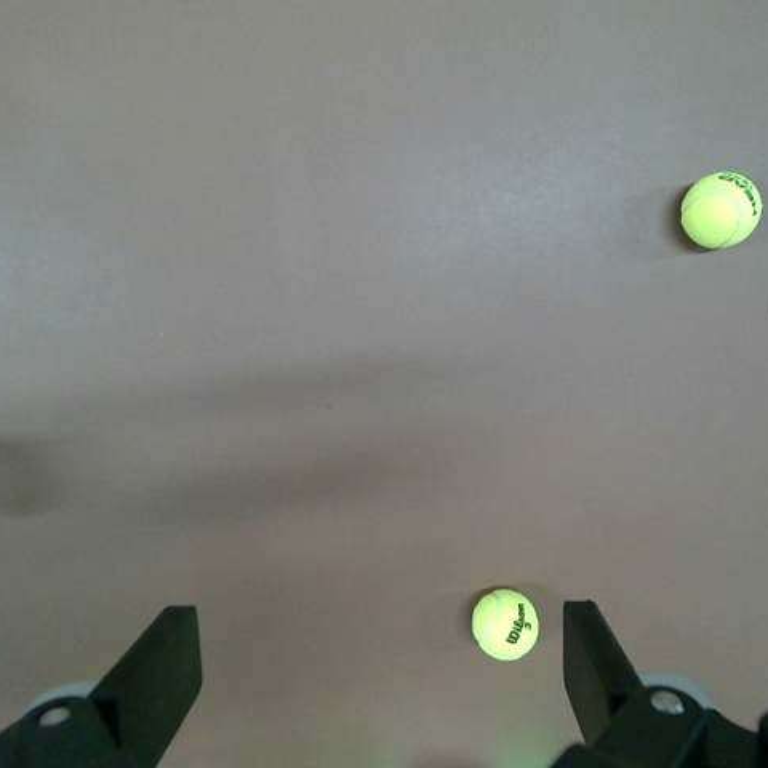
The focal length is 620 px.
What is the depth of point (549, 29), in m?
0.567
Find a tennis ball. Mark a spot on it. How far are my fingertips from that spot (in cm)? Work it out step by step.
Where the fingertips would meet: pixel (382, 612), depth ≈ 16.4 cm
Tennis ball: pixel (724, 207), depth ≈ 54.3 cm
Forward = object depth - fingertip depth = 54.3 - 16.4 = 37.9 cm
Right of the fingertips ≈ 27.7 cm
Down from the fingertips ≈ -21.8 cm
Total distance = √(forward² + right² + down²) = √(37.9² + 27.7² + (-21.8)²) = 51.8 cm
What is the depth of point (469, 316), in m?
0.619
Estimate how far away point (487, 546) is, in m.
0.665
